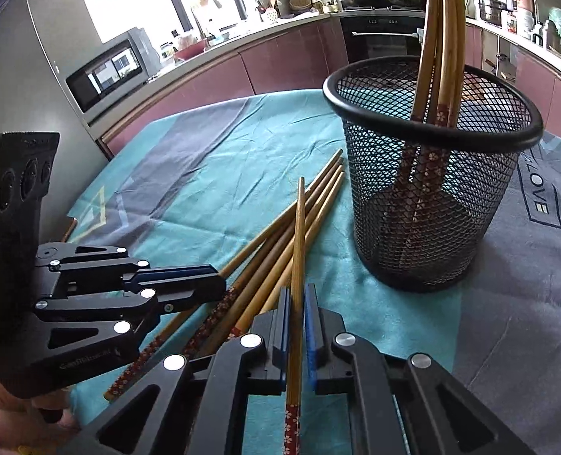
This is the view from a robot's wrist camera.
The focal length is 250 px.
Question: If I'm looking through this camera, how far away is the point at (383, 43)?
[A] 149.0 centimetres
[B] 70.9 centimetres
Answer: A

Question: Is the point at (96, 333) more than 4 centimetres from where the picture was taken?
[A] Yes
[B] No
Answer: A

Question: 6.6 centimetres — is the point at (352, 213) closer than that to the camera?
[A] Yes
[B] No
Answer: B

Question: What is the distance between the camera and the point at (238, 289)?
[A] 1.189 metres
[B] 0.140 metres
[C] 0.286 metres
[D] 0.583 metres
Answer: B

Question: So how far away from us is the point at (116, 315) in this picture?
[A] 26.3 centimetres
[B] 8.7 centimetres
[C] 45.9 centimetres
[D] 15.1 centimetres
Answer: B

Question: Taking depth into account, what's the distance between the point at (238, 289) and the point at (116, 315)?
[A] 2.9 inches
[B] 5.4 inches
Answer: A

